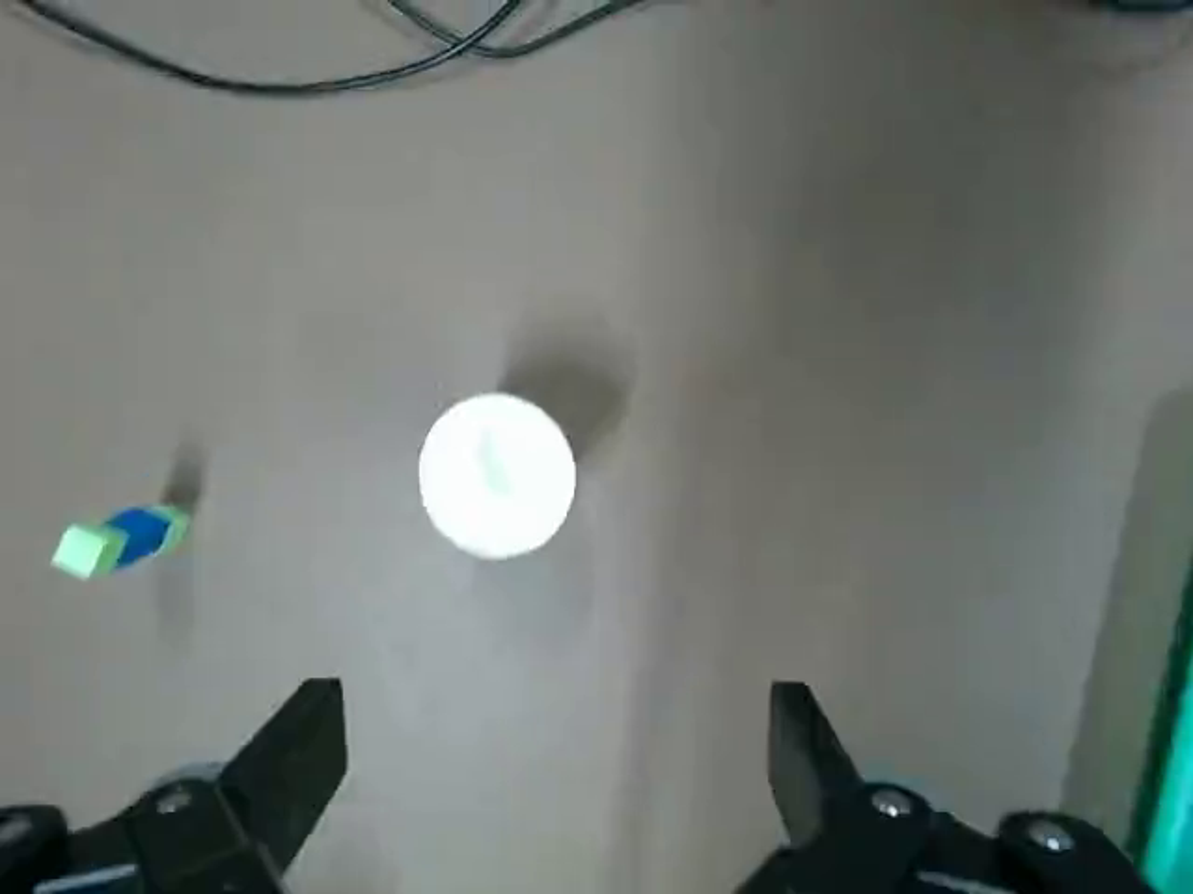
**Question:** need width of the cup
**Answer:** 7 cm

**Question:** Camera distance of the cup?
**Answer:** 34 cm

